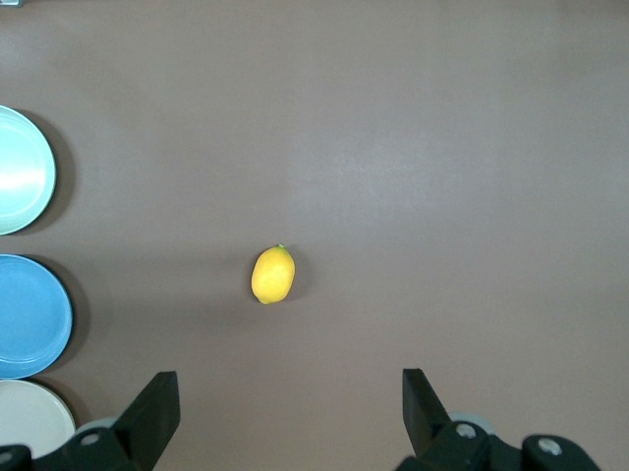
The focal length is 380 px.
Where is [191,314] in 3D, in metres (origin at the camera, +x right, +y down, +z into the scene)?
(-0.206, 0.127, 0.621)

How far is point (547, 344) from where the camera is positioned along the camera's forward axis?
0.637 metres

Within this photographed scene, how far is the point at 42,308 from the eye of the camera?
1.965ft

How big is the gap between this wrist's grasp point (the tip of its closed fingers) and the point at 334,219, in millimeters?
460

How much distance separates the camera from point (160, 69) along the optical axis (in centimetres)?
59.0

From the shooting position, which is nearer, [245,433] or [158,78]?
[158,78]

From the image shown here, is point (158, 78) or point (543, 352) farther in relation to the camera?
point (543, 352)

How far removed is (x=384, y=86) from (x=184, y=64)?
0.316 m

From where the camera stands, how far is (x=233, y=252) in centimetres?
61.5

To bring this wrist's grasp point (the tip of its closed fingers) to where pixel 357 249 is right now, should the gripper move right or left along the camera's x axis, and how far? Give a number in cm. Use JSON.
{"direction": "right", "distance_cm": 7.6}

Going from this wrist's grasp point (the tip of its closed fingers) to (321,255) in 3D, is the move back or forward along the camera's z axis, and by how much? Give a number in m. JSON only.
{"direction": "forward", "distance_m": 0.454}

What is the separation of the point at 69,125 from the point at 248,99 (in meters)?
0.285

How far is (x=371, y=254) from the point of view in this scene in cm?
61.9

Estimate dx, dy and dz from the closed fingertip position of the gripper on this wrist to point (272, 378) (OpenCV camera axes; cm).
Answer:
(-6.3, 17.6, 46.9)

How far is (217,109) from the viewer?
597 mm

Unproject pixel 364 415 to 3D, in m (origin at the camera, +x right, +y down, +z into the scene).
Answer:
(0.080, 0.303, 0.640)

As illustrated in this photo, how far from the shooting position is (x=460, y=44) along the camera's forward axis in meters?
0.596

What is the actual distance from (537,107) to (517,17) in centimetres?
14.4

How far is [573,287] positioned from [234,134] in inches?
24.09

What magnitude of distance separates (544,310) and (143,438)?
67.6cm

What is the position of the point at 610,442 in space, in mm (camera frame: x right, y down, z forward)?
(507, 354, 652)

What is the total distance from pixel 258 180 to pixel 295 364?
12.18 inches

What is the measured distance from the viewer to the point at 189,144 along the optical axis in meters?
0.600

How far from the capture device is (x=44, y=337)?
0.602 metres

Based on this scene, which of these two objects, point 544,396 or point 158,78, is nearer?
point 158,78
